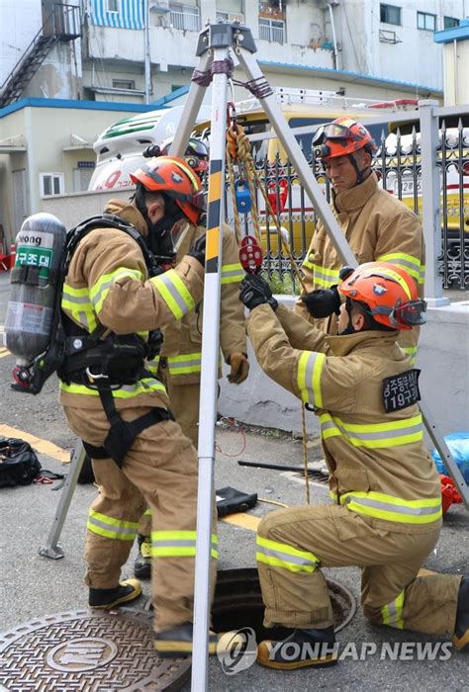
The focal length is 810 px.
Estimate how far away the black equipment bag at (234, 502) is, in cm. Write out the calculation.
Edge pixels: (215, 502), (258, 502)
Physical size ≈ 25.2 cm
Size in the image = 258 - 215 = 43 px
Depth = focal length * physical size / size in the image = 810 * 25.2 / 43 = 474.7 cm
